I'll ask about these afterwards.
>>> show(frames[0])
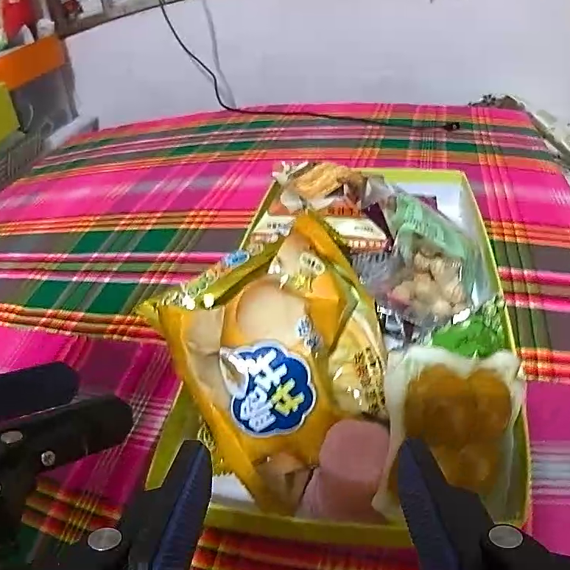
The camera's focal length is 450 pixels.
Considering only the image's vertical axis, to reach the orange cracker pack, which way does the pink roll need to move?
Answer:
Up.
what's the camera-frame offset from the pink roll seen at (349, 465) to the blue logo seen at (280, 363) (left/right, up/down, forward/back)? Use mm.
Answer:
Left: 25mm / up: 36mm / forward: 12mm.
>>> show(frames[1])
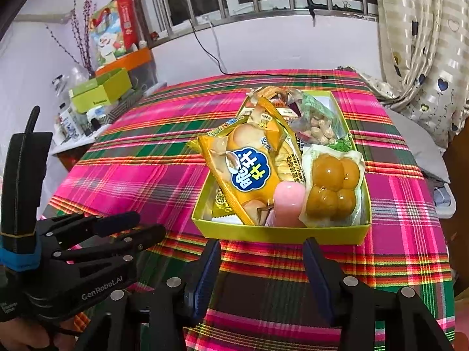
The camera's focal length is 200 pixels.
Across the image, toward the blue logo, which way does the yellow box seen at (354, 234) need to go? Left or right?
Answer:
Left.
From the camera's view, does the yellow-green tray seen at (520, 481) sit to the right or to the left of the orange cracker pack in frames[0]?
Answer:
Right.
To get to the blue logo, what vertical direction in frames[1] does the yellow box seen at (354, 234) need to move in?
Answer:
Up.
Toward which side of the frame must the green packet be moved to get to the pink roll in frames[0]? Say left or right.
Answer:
Left.
